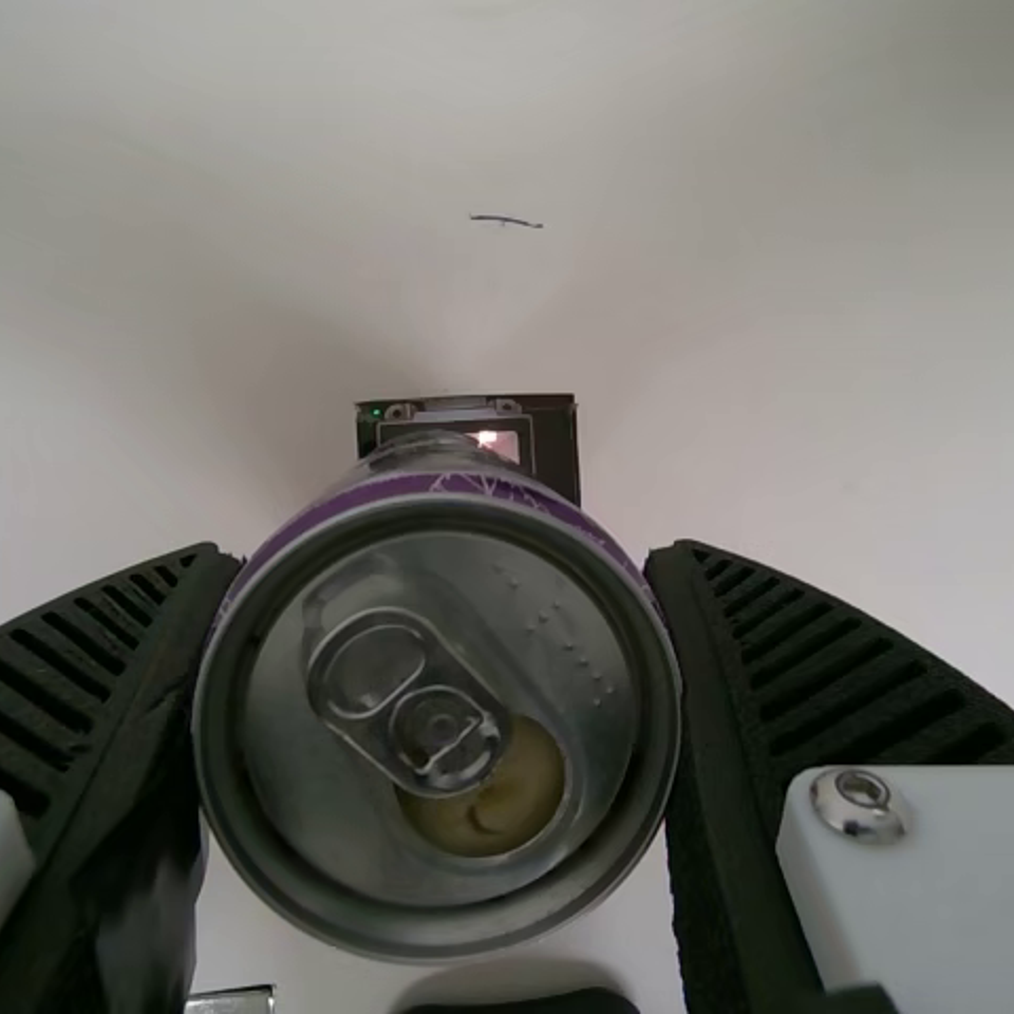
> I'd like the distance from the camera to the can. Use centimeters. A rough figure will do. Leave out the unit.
9
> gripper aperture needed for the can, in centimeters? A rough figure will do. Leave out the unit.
6
